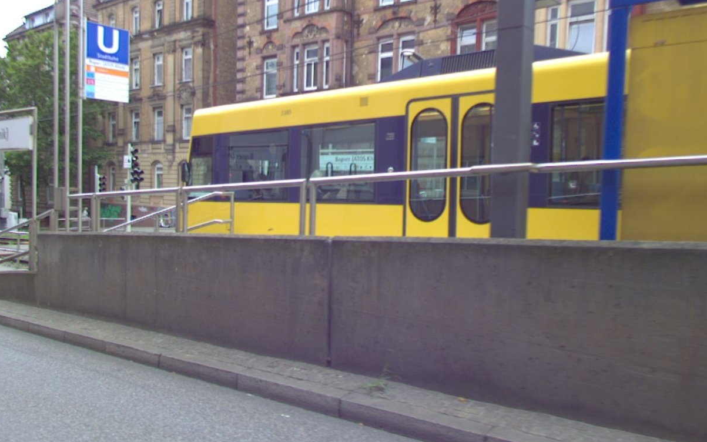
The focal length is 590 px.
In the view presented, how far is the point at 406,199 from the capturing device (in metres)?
8.15

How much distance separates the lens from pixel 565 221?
692 centimetres

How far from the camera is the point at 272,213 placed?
957 centimetres

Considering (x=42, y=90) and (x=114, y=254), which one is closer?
(x=114, y=254)

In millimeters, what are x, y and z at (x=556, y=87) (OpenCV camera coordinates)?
(2302, -1495, 6965)

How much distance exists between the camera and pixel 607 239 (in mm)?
3753

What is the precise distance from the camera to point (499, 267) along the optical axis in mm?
4054

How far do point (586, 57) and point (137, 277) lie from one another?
5.64m

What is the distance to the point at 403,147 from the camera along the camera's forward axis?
26.6 ft

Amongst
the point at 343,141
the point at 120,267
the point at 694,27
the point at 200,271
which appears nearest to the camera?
the point at 694,27

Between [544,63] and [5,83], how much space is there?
4299cm

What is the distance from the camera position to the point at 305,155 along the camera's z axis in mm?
12357

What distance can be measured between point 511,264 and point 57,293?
626cm

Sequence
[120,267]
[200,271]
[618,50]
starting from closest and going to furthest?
1. [618,50]
2. [200,271]
3. [120,267]

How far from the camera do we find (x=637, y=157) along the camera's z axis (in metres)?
3.93

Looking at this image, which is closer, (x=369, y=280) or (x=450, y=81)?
(x=369, y=280)

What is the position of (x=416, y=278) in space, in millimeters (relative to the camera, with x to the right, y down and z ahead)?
(456, 416, 4428)

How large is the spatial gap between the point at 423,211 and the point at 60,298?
5065mm

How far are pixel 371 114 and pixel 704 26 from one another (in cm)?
509

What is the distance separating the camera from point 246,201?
391 inches

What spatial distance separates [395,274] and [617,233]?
60.1 inches

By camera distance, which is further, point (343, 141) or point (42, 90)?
point (42, 90)

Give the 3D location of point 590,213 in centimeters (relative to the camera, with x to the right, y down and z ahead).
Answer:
(259, -9, 675)
